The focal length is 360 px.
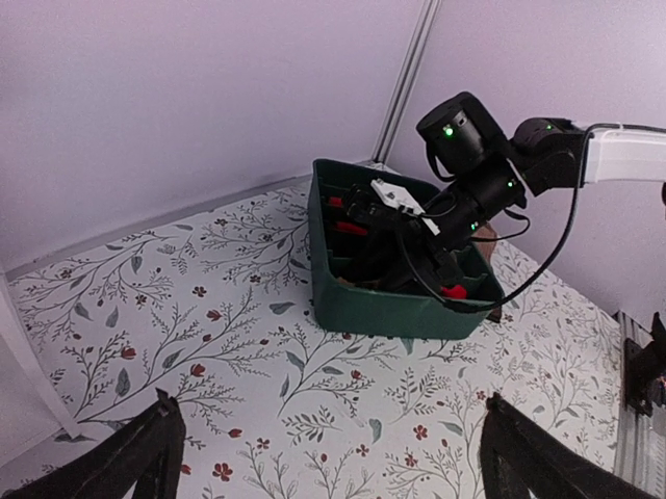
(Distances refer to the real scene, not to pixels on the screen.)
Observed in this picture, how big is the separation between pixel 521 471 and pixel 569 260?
803 millimetres

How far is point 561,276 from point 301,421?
710mm

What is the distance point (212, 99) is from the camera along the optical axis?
0.47 m

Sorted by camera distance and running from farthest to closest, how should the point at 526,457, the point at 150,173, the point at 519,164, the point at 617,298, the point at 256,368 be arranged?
the point at 617,298
the point at 150,173
the point at 256,368
the point at 519,164
the point at 526,457

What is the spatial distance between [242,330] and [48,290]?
0.24 metres

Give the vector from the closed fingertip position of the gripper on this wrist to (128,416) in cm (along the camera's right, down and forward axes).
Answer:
(-17.9, 10.1, 16.3)

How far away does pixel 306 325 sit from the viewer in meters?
0.40

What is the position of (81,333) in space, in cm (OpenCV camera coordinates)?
(-26.0, 9.3, 30.3)

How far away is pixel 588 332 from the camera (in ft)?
1.75

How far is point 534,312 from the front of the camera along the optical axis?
54.0cm

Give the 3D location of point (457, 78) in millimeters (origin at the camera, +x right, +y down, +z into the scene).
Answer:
(300, -392, 736)

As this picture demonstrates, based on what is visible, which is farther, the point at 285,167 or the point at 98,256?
the point at 285,167

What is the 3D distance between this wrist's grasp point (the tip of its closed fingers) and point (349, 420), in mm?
255

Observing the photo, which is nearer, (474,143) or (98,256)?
(474,143)

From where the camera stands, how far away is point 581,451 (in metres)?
0.32

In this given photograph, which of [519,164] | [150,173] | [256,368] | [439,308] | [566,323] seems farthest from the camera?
[566,323]

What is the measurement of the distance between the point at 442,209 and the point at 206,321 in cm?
27.7

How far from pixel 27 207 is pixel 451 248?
1.638 ft

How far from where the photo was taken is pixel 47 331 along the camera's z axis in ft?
0.94

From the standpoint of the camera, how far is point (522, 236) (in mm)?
753

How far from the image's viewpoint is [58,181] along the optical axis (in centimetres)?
34.7

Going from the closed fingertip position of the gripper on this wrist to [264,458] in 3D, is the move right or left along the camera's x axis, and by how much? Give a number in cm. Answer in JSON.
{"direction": "left", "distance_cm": 5.6}

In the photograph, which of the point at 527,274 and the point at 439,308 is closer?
the point at 439,308

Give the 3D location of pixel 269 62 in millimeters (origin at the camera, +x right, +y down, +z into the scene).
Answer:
(-95, -286, 502)

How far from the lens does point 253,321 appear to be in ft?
1.27

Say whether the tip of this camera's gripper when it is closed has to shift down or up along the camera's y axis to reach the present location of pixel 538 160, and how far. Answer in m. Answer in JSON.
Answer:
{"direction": "up", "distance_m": 0.131}

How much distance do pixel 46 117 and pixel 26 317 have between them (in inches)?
8.78
